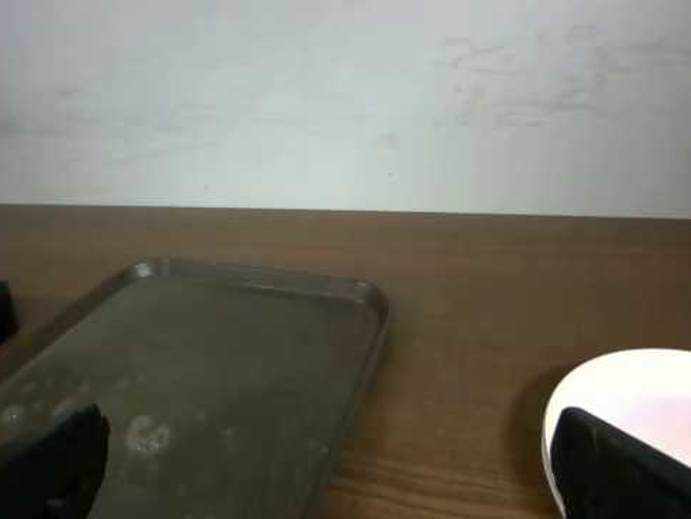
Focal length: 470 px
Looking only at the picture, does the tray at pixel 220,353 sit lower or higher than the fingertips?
higher
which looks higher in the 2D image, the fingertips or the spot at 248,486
the fingertips
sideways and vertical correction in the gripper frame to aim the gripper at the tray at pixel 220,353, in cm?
left by 9 cm; down by 16 cm
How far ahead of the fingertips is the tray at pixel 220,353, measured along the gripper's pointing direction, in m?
0.25 m
